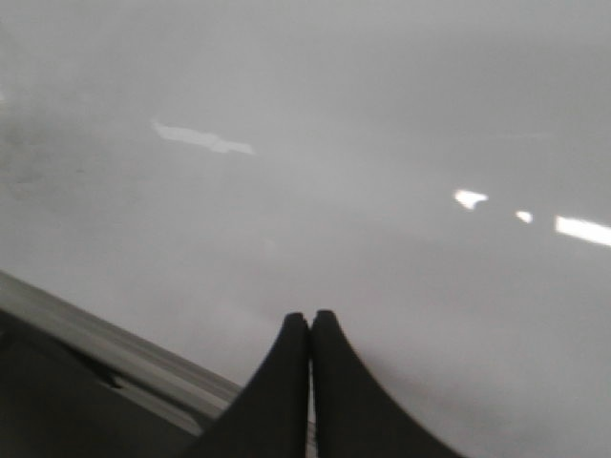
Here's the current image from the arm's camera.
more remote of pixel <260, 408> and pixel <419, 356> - pixel <419, 356>
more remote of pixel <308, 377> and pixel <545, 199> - pixel <545, 199>
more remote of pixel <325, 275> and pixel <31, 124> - pixel <31, 124>
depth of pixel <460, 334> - 16.6 centimeters
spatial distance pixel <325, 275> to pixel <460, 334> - 5.4 centimeters
